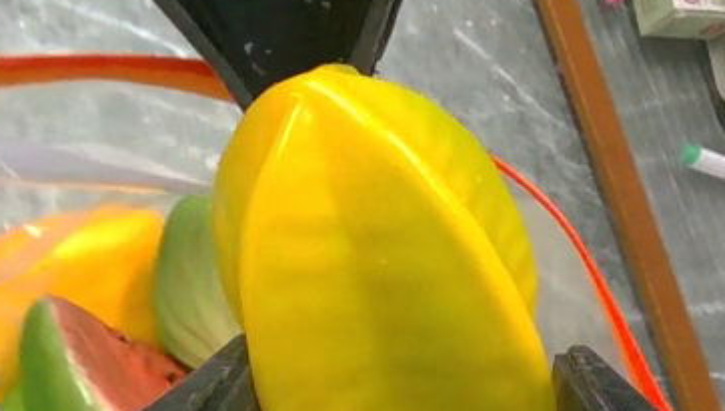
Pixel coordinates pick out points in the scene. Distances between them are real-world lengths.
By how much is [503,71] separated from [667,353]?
0.585 feet

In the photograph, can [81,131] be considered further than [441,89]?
No

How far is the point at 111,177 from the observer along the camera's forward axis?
0.400 m

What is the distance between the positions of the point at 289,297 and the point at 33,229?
241 mm

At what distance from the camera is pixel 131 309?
301 millimetres

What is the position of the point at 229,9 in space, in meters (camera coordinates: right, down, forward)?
(-0.024, -0.036, 0.165)

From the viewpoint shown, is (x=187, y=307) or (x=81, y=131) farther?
(x=81, y=131)

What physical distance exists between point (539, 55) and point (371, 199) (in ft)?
1.289

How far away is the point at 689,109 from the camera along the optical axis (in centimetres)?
51.1

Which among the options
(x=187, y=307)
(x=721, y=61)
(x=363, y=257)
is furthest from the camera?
(x=721, y=61)

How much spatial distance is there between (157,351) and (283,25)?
0.481 feet

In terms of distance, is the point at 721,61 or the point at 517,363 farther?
the point at 721,61

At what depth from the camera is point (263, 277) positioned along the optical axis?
12.8cm

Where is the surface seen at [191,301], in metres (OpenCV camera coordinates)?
(-0.051, 0.029, 0.267)

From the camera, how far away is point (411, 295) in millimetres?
127

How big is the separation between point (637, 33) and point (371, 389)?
17.07 inches

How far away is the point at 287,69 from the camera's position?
6.75 inches

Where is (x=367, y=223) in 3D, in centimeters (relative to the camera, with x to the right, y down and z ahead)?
(0.1, 0.3, 12.5)

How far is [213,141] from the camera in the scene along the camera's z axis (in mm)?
420

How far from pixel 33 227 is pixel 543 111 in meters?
0.274

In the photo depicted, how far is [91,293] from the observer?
0.308 m

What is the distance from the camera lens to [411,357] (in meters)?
0.130

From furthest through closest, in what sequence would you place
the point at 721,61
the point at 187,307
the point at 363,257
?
the point at 721,61 > the point at 187,307 > the point at 363,257
